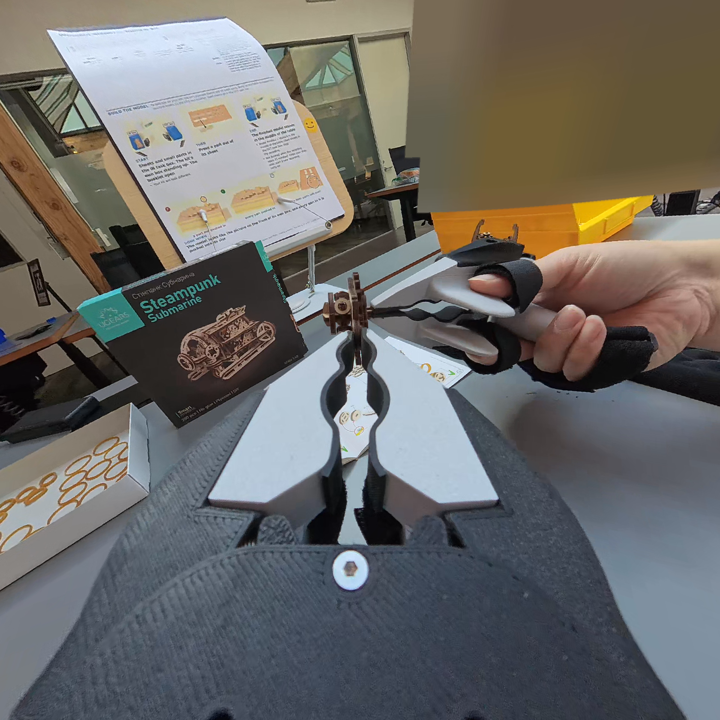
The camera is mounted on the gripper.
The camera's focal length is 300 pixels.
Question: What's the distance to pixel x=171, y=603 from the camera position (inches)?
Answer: ~1.8 in

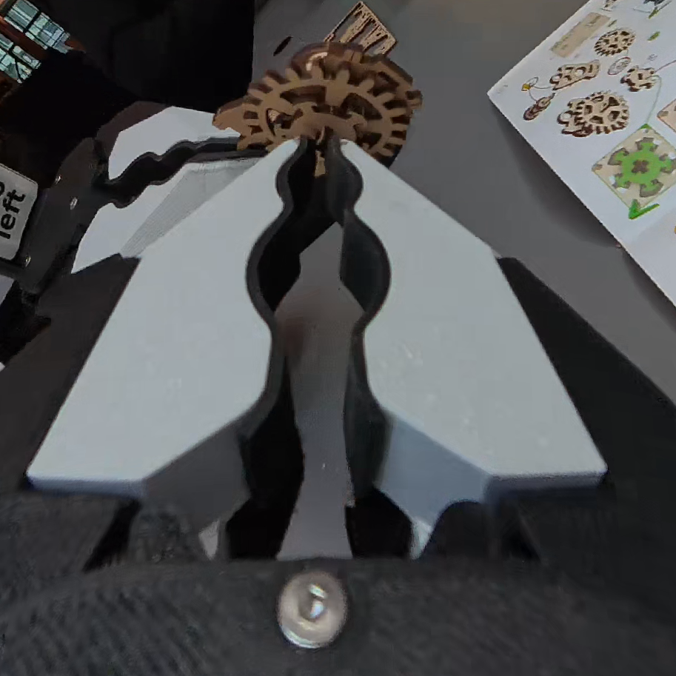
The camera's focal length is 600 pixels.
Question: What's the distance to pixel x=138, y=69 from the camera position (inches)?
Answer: ~36.9 in

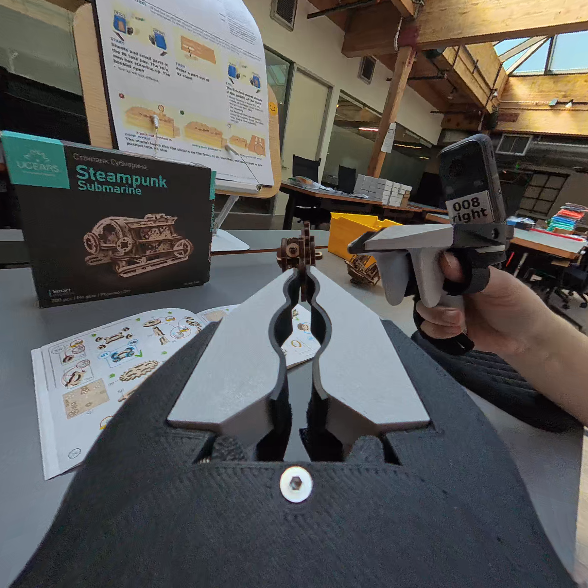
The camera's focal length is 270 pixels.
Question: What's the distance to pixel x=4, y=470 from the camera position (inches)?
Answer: ~6.8 in

